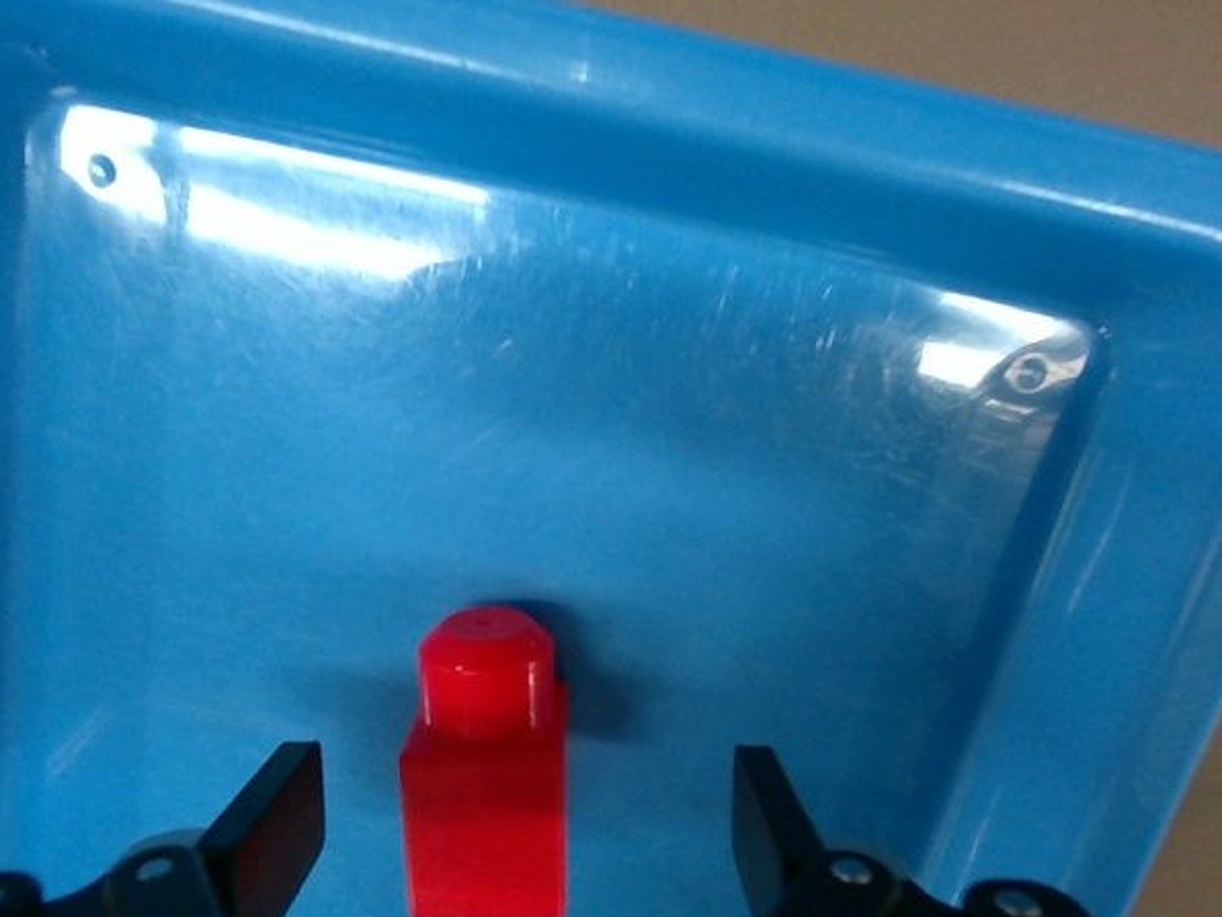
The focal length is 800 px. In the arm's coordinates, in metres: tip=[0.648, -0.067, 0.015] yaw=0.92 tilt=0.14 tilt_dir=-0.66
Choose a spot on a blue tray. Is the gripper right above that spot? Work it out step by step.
Blue tray: at (532, 413)
Where the gripper would land: (526, 801)
Offset right in the image ≈ 0.003 m
Offset up in the image ≈ 0.079 m
Image right, in the arm's axes = (cos(yaw), sin(yaw)) = (cos(0.92), sin(0.92)) = (0.606, 0.796)
Image up, in the arm's axes = (-sin(yaw), cos(yaw)) = (-0.796, 0.606)
Move = offset right × image right + offset up × image up = 0.003 × (0.606, 0.796) + 0.079 × (-0.796, 0.606) = (-0.061, 0.050) m
Goal = tip + move = (0.648, -0.067) + (-0.061, 0.050) = (0.587, -0.017) m
Distance to move = √((-0.061)² + 0.050²) = 0.079 m
Lined up (within 0.02 m)? 0.079 ≥ 0.02, so no
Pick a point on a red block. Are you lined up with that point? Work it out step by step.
Red block: at (482, 823)
Where the gripper would land: (526, 801)
Offset right in the image ≈ -0.007 m
Offset up in the image ≈ 0.007 m (measured parallel to the ground, though from here the point appears below the landing spot)
Image right, in the arm's axes = (cos(yaw), sin(yaw)) = (cos(0.92), sin(0.92)) = (0.606, 0.796)
Image up, in the arm's axes = (-sin(yaw), cos(yaw)) = (-0.796, 0.606)
Move = offset right × image right + offset up × image up = -0.007 × (0.606, 0.796) + 0.007 × (-0.796, 0.606) = (-0.010, -0.001) m
Goal = tip + move = (0.648, -0.067) + (-0.010, -0.001) = (0.638, -0.068) m
Distance to move = √((-0.010)² + (-0.001)²) = 0.010 m
Lined up (within 0.02 m)? 0.010 < 0.02, so yes
